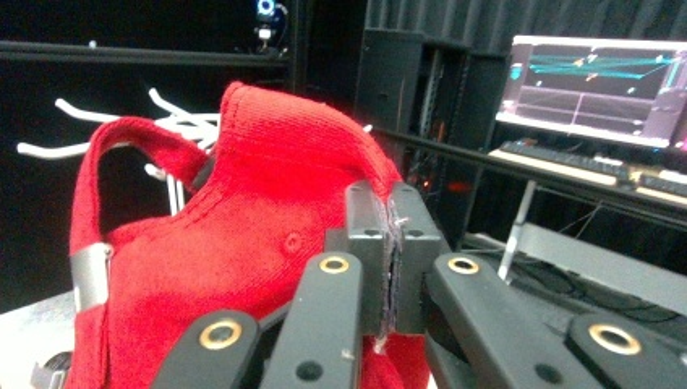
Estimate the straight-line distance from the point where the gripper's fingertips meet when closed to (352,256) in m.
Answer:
0.038

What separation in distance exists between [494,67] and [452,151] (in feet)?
2.071

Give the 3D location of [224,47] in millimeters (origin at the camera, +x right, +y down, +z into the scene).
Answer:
(-437, -539, 1293)

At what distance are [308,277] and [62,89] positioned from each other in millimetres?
1223

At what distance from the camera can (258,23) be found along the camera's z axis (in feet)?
4.469

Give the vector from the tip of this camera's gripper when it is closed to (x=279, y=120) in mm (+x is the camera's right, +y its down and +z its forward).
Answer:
(-30, -31, 7)

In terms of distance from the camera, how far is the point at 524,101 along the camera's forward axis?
4.856 ft

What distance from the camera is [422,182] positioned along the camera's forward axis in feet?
7.075

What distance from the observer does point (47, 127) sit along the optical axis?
97.4 cm

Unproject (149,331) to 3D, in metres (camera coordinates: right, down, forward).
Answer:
(-0.058, 0.042, 0.106)

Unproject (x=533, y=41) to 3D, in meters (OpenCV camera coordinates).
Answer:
(0.773, -0.619, 1.416)

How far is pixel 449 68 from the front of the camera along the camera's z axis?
1989 mm

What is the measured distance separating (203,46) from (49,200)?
2.252 feet

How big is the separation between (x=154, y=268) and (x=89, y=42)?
1169 mm

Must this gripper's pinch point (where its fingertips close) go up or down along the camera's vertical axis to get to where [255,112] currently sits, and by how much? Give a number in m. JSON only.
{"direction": "up", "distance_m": 0.034}

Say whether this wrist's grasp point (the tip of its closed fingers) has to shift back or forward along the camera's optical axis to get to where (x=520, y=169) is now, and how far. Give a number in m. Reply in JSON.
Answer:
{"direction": "forward", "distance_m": 0.956}

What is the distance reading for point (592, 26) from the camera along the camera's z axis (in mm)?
1649

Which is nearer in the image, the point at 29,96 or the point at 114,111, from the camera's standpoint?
the point at 29,96

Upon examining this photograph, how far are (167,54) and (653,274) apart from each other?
1965 millimetres

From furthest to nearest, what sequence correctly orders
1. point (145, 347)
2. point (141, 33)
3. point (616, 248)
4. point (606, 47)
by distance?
point (616, 248), point (606, 47), point (141, 33), point (145, 347)

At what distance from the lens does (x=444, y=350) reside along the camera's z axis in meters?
0.073

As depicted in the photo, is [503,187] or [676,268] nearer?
[676,268]

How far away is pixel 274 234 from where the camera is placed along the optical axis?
0.438ft

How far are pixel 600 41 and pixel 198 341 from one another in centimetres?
168.5

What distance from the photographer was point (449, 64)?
198.2cm

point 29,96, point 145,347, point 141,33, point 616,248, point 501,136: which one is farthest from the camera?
point 616,248

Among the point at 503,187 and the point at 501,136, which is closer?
the point at 501,136
